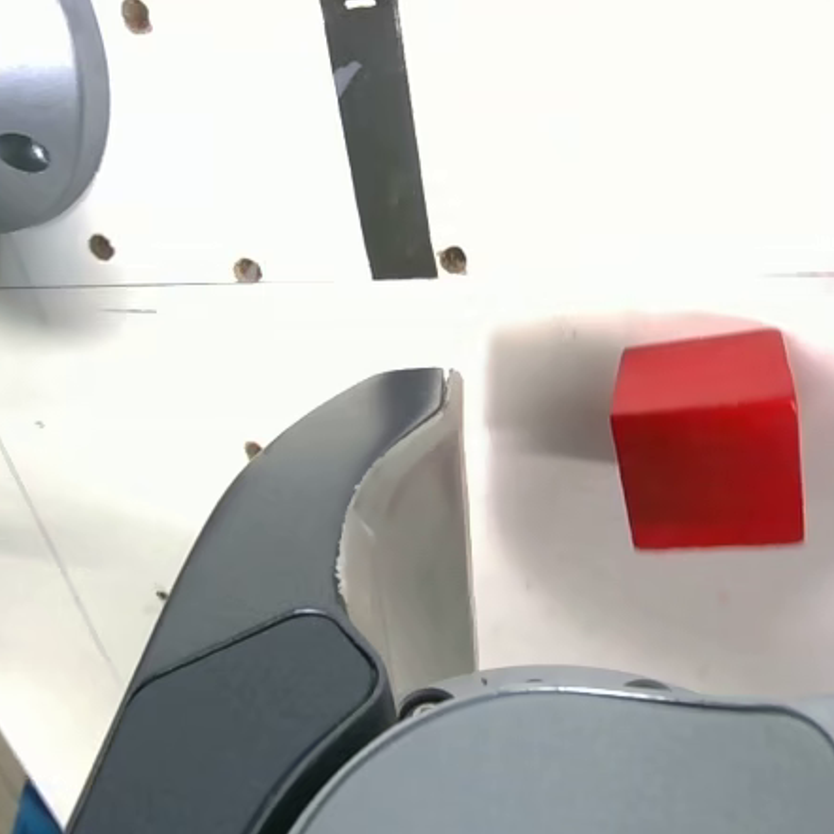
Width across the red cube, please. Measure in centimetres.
4.0 cm

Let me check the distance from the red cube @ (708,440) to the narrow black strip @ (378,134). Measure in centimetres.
11.3 cm

